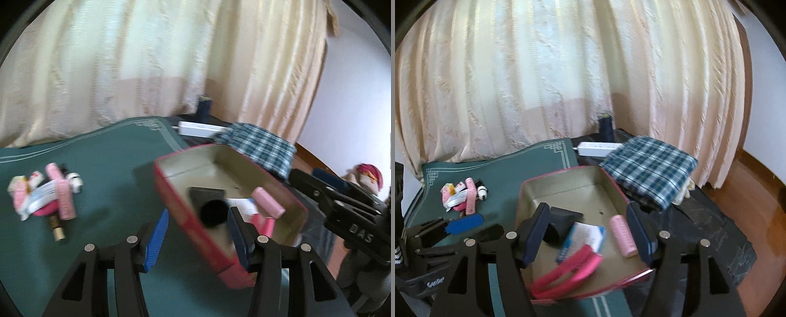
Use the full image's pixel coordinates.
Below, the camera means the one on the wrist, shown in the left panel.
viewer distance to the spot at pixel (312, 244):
21.5 cm
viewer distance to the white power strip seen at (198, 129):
45.6 cm
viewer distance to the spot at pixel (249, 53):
39.5 cm
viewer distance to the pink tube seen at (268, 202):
25.8 cm
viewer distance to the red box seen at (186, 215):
19.4 cm
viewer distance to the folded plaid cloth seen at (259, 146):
35.7 cm
